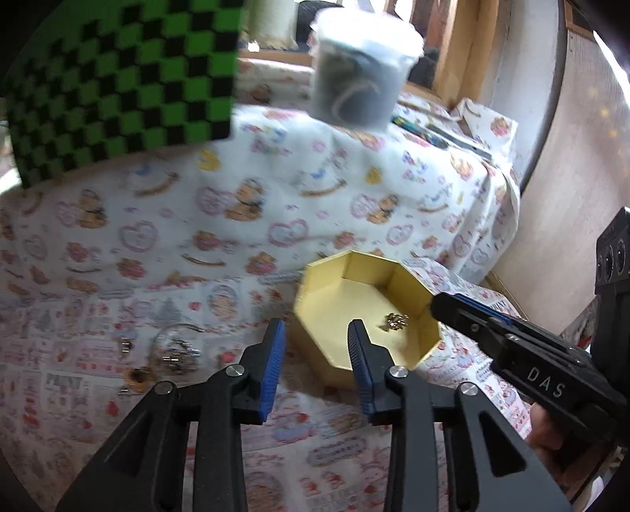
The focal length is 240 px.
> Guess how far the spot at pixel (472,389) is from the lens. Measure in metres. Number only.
0.059
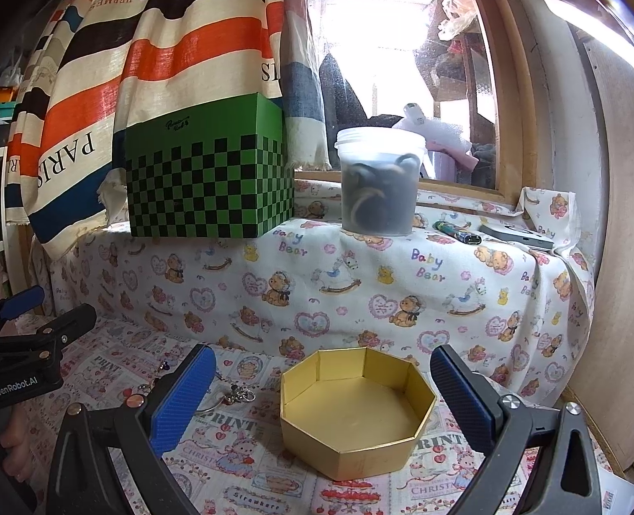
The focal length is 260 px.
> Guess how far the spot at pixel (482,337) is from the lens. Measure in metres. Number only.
0.229
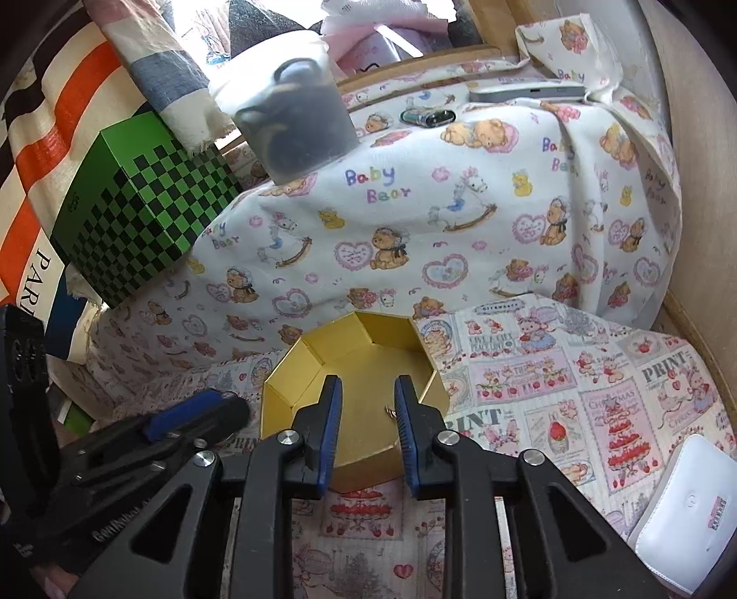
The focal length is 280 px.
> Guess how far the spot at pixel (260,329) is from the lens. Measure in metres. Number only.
0.269
